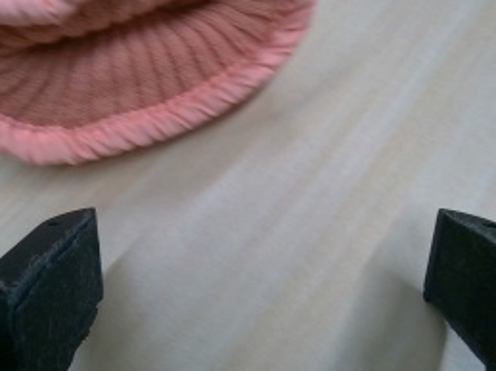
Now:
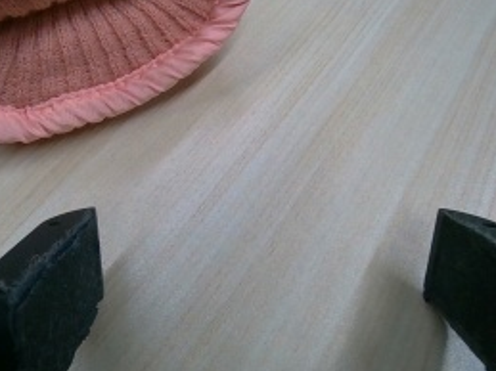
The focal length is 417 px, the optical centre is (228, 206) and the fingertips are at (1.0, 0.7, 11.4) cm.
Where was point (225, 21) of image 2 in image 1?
[282, 46]
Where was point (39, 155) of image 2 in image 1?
[83, 176]
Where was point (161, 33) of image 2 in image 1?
[216, 55]
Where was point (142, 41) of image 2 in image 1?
[196, 62]
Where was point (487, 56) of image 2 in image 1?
out of view
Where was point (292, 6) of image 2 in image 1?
[348, 30]
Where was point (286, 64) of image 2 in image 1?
[340, 90]
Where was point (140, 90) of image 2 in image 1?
[191, 114]
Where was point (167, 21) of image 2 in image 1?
[222, 43]
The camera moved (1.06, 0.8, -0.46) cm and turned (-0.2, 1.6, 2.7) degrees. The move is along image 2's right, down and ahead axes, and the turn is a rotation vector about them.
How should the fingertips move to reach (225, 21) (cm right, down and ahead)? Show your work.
In image 1: (282, 46)
Lens distortion: small
Without the rotation = (282, 46) rotated by (0.2, -1.6, -2.7) degrees = (263, 43)
Shift in x = 263 - 225 = 38 px
Pixels from centre = 263 - 228 = 35 px
Depth = (focal length * move right - pixels from centre * move ahead) / shift = (417 * 1.06 - 35 * (-0.46)) / 38 = (442.02 - (-16.1)) / 38 = 458.12 / 38 = 12.1 cm
Right of the camera = (x - centre x) * depth / focal length = (225 - 228) * 12.1 / 417 = -0.1 cm
Down from the camera = (y - centre y) * depth / focal length = (21 - 206) * 12.1 / 417 = -5.4 cm
Offset = (right, down, depth) - fingertips = (-0.1, -5.4, 12.1) - (1.0, 0.7, 11.4) = (-1.1, -6.1, 0.7) cm
Between the fingers? no
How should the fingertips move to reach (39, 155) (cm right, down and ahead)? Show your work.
In image 1: (83, 176)
Lens distortion: small
Without the rotation = (83, 176) rotated by (0.2, -1.6, -2.7) degrees = (68, 181)
Shift in x = 68 - 39 = 29 px
Pixels from centre = 68 - 228 = -160 px
Depth = (focal length * move right - pixels from centre * move ahead) / shift = (417 * 1.06 - (-160) * (-0.46)) / 29 = (442.02 - 73.6) / 29 = 368.42 / 29 = 12.7 cm
Right of the camera = (x - centre x) * depth / focal length = (39 - 228) * 12.7 / 417 = -5.8 cm
Down from the camera = (y - centre y) * depth / focal length = (155 - 206) * 12.7 / 417 = -1.6 cm
Offset = (right, down, depth) - fingertips = (-5.8, -1.6, 12.7) - (1.0, 0.7, 11.4) = (-6.8, -2.3, 1.3) cm
Between the fingers? no
